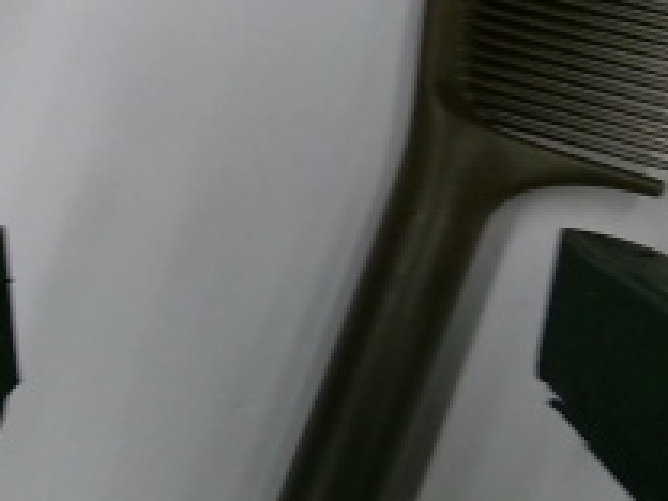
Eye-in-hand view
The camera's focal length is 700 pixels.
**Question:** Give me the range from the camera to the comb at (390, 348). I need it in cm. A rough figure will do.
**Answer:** 14 centimeters

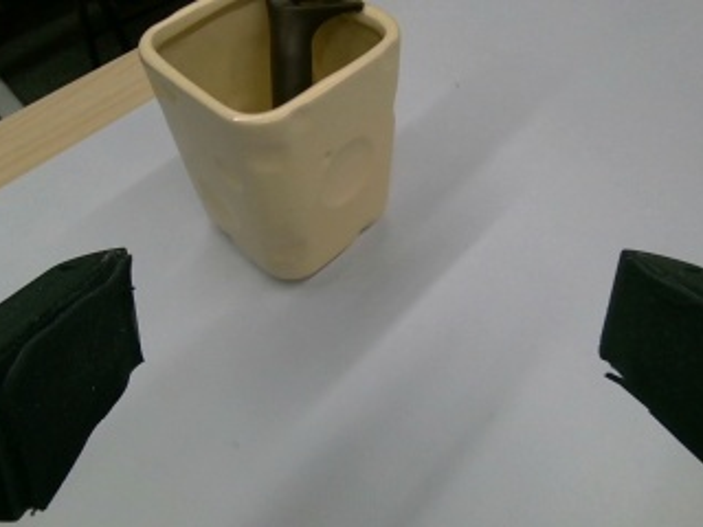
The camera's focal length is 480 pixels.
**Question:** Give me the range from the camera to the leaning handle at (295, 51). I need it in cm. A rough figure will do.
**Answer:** 20 centimeters

